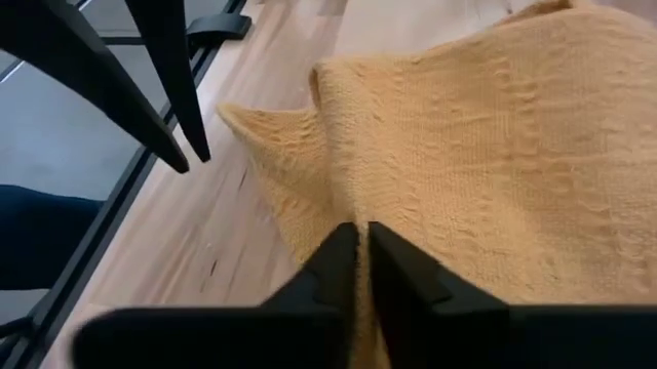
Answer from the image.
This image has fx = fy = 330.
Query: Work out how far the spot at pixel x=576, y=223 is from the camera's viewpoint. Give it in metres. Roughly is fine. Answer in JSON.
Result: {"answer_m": 0.12}
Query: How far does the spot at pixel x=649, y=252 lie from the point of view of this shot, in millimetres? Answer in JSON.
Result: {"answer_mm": 112}
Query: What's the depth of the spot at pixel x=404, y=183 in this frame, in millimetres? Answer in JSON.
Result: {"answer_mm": 143}
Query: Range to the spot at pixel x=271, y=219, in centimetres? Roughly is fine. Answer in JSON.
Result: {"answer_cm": 17}
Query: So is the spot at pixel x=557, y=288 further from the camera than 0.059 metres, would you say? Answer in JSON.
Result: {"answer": true}
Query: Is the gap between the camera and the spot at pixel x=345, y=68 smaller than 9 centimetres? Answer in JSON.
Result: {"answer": false}
